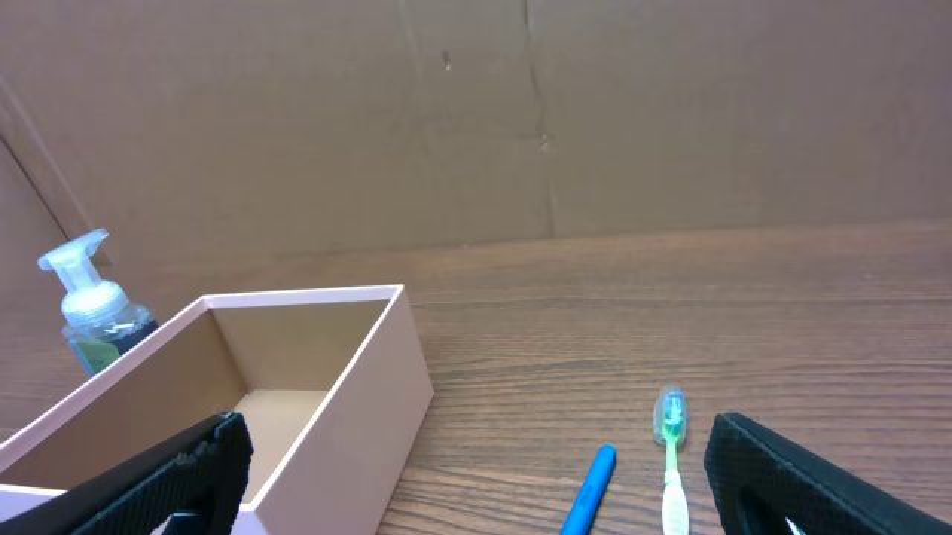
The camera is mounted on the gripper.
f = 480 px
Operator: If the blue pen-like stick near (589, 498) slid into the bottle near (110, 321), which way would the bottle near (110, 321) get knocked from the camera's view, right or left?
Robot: Left.
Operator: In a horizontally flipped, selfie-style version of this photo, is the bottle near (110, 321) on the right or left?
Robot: Right.
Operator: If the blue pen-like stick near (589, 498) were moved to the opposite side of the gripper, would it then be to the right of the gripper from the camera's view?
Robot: No.
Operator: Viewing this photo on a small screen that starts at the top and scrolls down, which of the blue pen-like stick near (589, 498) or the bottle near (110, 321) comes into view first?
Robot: The bottle.
